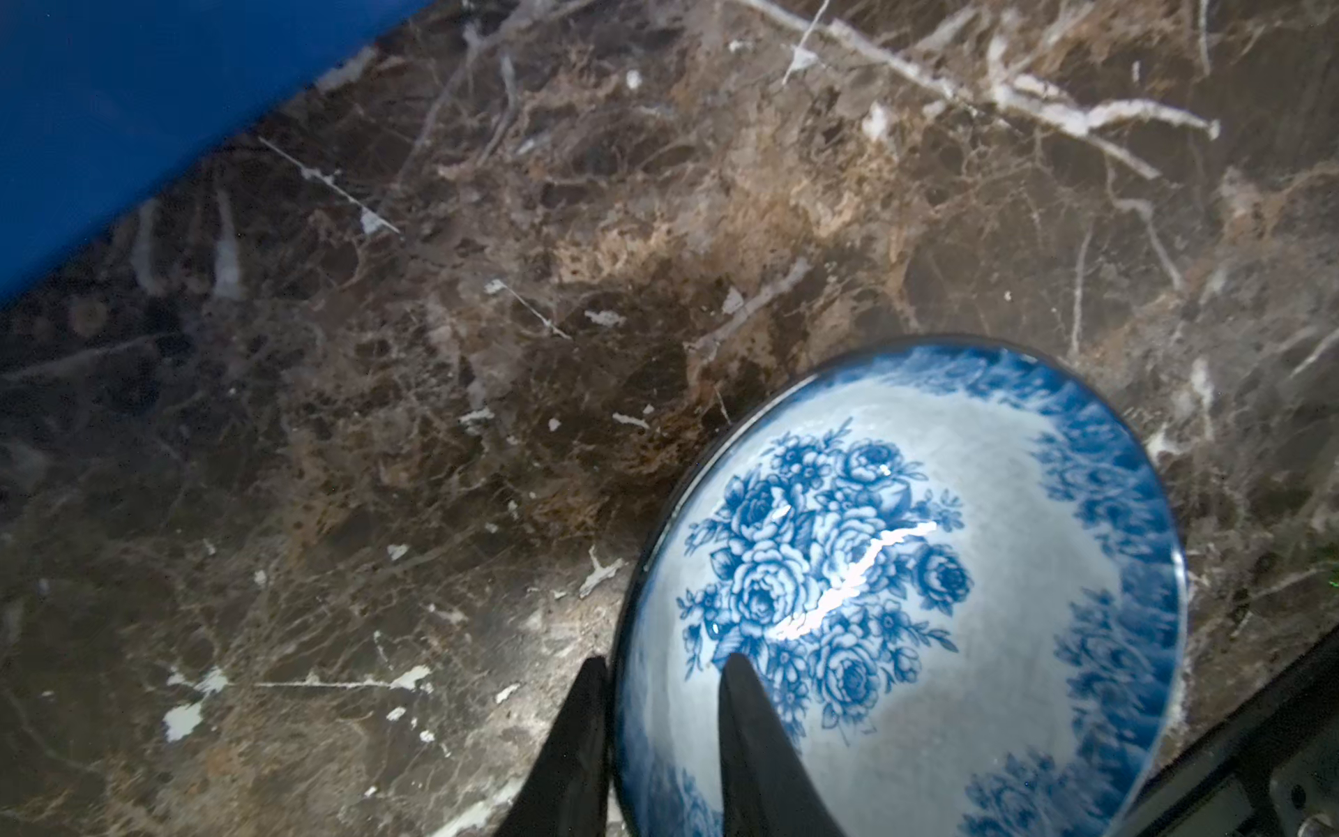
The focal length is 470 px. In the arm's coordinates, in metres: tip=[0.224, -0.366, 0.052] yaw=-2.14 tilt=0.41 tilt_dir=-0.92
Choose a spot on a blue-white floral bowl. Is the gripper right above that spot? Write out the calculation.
Blue-white floral bowl: pixel (918, 538)
Going straight down, the gripper lands at: (651, 656)
Error right in the picture ≈ 0.075 m
Error up in the picture ≈ 0.017 m
Picture right, in the arm's axes = (cos(yaw), sin(yaw)) = (cos(-2.14), sin(-2.14)) = (-0.539, -0.842)
Picture up, in the arm's axes = (-sin(yaw), cos(yaw)) = (0.842, -0.539)
Move = error right × picture right + error up × picture up = 0.075 × (-0.539, -0.842) + 0.017 × (0.842, -0.539) = (-0.026, -0.072) m
Goal = tip + move = (0.224, -0.366) + (-0.026, -0.072) = (0.198, -0.438) m
Distance to move = √((-0.026)² + (-0.072)²) = 0.077 m
Lined up (within 0.02 m)? 0.077 ≥ 0.02, so no
